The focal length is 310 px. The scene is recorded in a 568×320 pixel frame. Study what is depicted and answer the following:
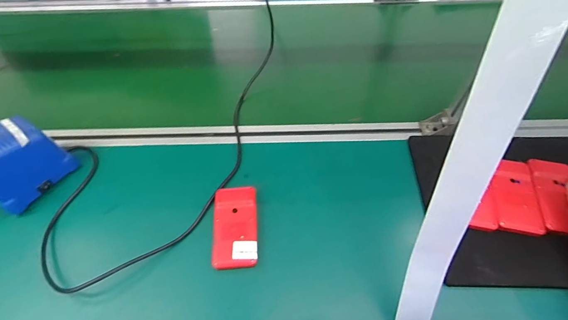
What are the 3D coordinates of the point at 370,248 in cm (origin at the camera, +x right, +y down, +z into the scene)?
(13.1, 13.5, 47.5)

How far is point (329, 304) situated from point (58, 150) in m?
0.476

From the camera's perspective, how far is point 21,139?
44.2 centimetres

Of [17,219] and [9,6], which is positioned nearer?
[17,219]

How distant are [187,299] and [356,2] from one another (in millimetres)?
815

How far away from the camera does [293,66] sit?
884 mm

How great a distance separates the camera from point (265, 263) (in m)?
0.440

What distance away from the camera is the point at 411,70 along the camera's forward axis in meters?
0.842

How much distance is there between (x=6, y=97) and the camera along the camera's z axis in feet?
3.172

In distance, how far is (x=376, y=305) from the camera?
42.7 cm

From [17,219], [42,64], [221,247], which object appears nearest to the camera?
[221,247]

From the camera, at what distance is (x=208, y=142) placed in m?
0.557

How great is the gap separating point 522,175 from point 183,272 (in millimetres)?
534

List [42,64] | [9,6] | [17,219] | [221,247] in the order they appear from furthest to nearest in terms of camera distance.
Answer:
[42,64] → [9,6] → [17,219] → [221,247]

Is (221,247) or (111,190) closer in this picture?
(221,247)

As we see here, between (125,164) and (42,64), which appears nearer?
(125,164)

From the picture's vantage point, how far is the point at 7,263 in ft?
1.488

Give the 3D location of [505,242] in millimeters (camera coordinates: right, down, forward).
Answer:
(315, 118, 441)

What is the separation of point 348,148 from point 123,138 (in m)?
0.406

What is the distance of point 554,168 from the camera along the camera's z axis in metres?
0.489

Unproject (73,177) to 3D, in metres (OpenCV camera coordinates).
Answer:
(-0.353, 0.029, 0.522)

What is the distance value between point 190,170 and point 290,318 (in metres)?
0.286

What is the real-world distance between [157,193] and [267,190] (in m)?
0.187
